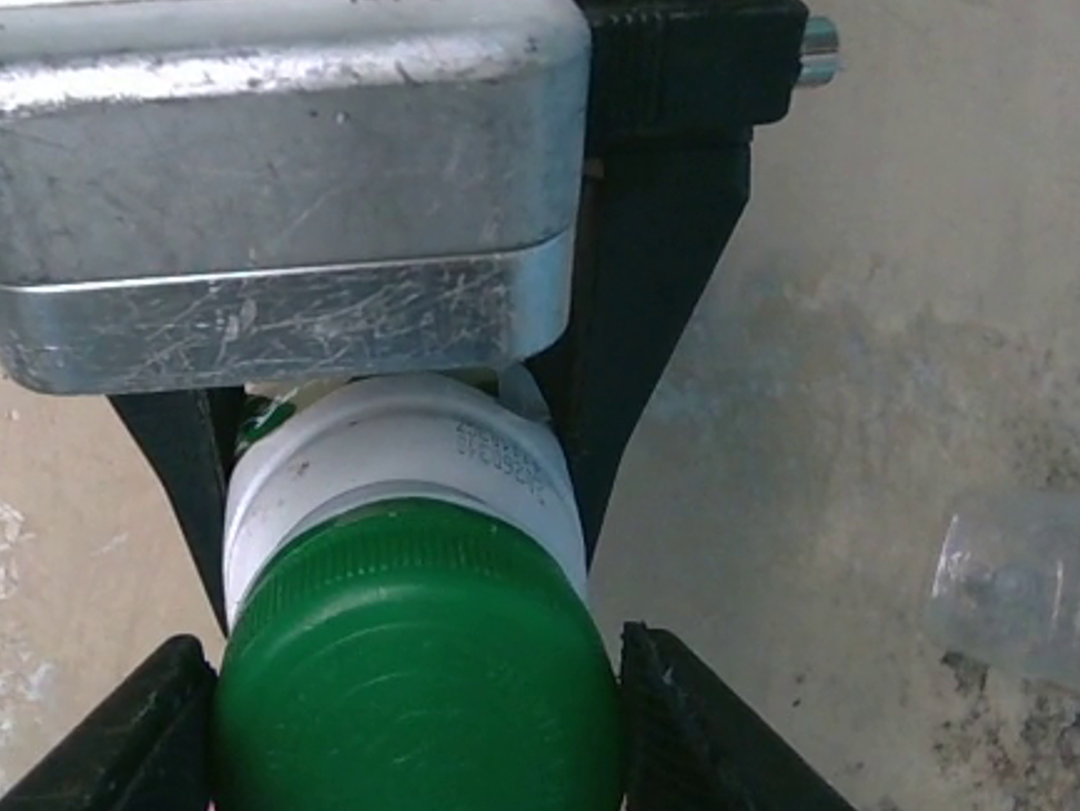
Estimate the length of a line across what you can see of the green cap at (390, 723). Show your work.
True size ≈ 3.7 cm
Edges: (215, 723), (619, 723)
Size in pixels = 619 − 215 = 404 px
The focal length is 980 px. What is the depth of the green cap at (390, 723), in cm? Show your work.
Depth = focal length × true size ÷ size in pixels = 980 × 3.7 ÷ 404 = 9.0 cm
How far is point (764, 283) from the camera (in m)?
0.329
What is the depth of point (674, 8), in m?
0.064
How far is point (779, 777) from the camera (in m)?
0.065
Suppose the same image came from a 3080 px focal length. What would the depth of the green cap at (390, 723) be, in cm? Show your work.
Depth = focal length × true size ÷ size in pixels = 3080 × 3.7 ÷ 404 = 28.2 cm
